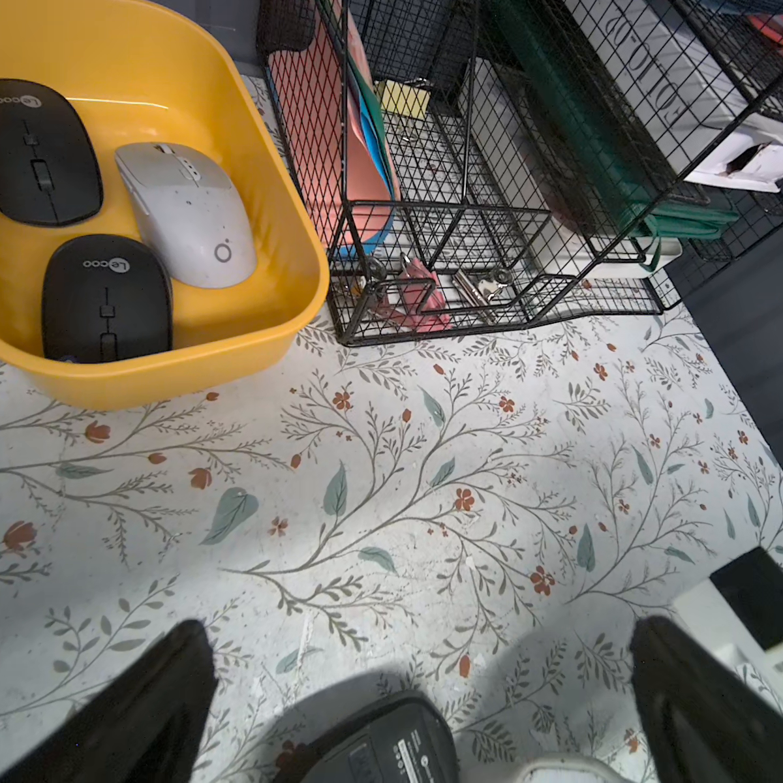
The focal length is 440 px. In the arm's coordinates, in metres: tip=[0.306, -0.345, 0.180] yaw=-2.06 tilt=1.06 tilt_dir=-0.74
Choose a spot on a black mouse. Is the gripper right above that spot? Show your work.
Black mouse: at (29, 145)
Where the gripper would land: (288, 658)
Gap right in the image ~ -0.184 m
Gap up in the image ~ 0.233 m
Image right, in the arm's axes = (cos(yaw), sin(yaw)) = (cos(-2.06), sin(-2.06)) = (-0.470, -0.883)
Image up, in the arm's axes = (-sin(yaw), cos(yaw)) = (0.883, -0.470)
Move = gap right * image right + gap up * image up = -0.184 * (-0.470, -0.883) + 0.233 * (0.883, -0.470) = (0.292, 0.053) m
Goal = tip + move = (0.306, -0.345) + (0.292, 0.053) = (0.598, -0.292) m
Distance to move = sqrt(0.292**2 + 0.053**2) = 0.297 m
Lined up (within 0.02 m)? 0.297 >= 0.02, so no
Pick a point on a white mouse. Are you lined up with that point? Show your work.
White mouse: at (186, 199)
Where the gripper would land: (288, 658)
Gap right in the image ~ -0.100 m
Gap up in the image ~ 0.221 m
Image right, in the arm's axes = (cos(yaw), sin(yaw)) = (cos(-2.06), sin(-2.06)) = (-0.470, -0.883)
Image up, in the arm's axes = (-sin(yaw), cos(yaw)) = (0.883, -0.470)
Move = gap right * image right + gap up * image up = -0.100 * (-0.470, -0.883) + 0.221 * (0.883, -0.470) = (0.242, -0.016) m
Goal = tip + move = (0.306, -0.345) + (0.242, -0.016) = (0.548, -0.361) m
Distance to move = sqrt(0.242**2 + (-0.016)**2) = 0.243 m
Lined up (within 0.02 m)? 0.243 >= 0.02, so no
